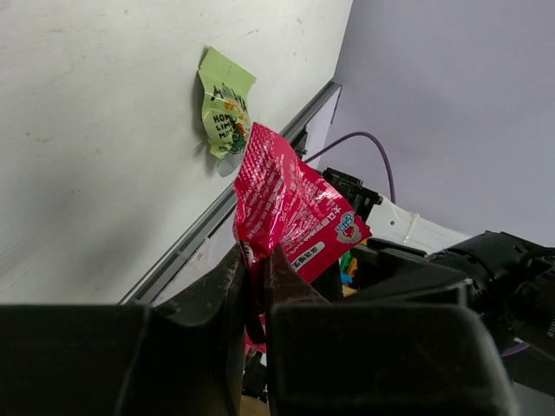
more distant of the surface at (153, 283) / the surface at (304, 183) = surface at (153, 283)
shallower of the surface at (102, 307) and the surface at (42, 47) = surface at (102, 307)
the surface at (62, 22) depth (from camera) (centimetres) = 14
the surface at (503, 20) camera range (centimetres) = 52
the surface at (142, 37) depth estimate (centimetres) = 18
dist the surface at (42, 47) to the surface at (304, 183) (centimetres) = 12
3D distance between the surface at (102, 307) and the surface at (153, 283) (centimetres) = 30
